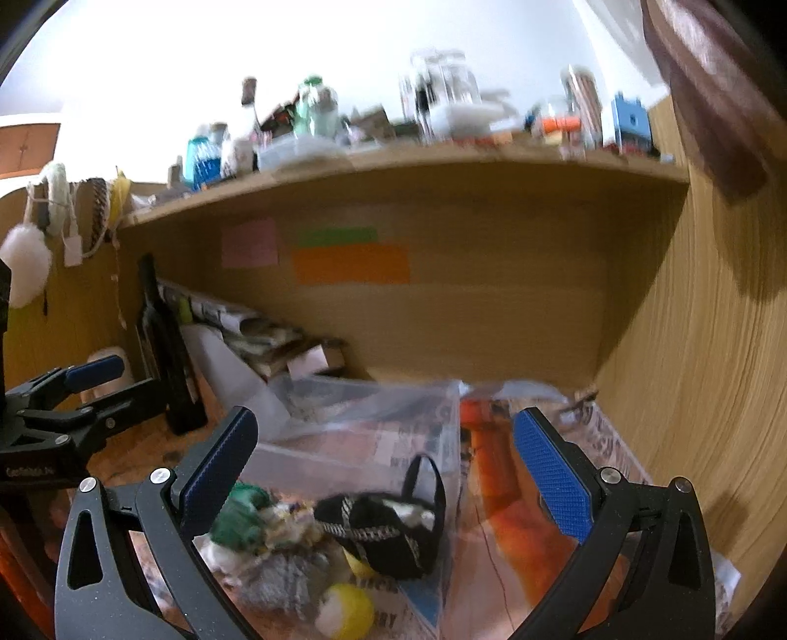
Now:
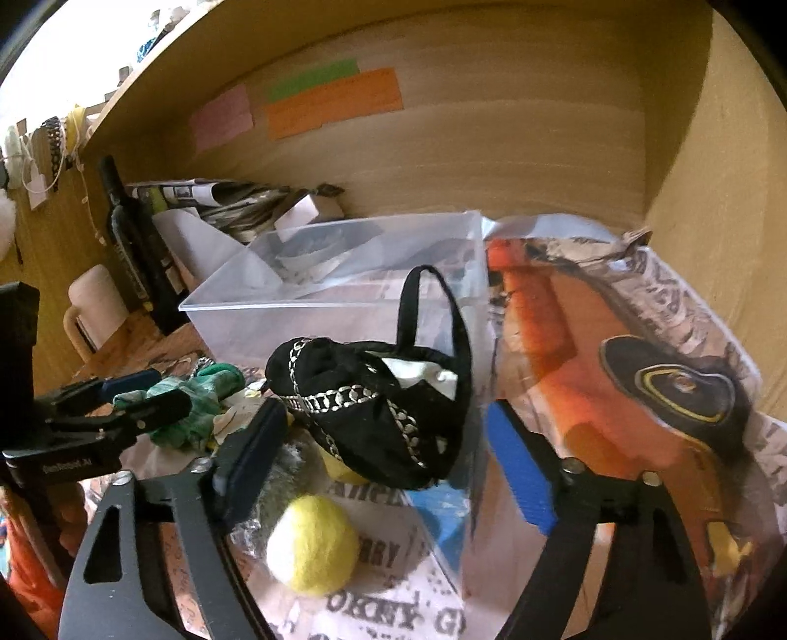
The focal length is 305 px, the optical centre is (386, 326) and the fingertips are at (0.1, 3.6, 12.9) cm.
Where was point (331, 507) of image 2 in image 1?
[359, 593]
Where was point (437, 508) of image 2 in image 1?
[420, 593]
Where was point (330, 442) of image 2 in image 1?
[362, 554]
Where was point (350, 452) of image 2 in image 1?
[376, 561]
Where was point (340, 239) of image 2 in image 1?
[342, 389]
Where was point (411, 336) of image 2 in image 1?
[410, 492]
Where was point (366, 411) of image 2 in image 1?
[391, 540]
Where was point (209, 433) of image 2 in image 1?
[260, 540]
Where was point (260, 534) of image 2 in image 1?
[306, 606]
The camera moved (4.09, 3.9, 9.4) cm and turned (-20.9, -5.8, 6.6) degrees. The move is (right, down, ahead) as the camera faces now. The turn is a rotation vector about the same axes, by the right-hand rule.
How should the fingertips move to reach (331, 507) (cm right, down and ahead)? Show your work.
Same point in image 1: (359, 593)
Lens distortion: too large to triangulate
Depth ≈ 11.2 cm
Right of the camera ≈ -2.3 cm
Down from the camera ≈ 7.7 cm
Offset = (right, down, depth) - fingertips = (-2.3, 7.7, 11.2) - (0.1, 3.6, 12.9) = (-2.4, 4.1, -1.7) cm
Would closing now pinch that exact spot? no
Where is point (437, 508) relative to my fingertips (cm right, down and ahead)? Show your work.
Same point in image 1: (420, 593)
Lens distortion: too large to triangulate
Depth ≈ 13.3 cm
Right of the camera ≈ 2.6 cm
Down from the camera ≈ 9.2 cm
Offset = (right, down, depth) - fingertips = (2.6, 9.2, 13.3) - (0.1, 3.6, 12.9) = (2.5, 5.6, 0.4) cm
Would closing now pinch that exact spot? no
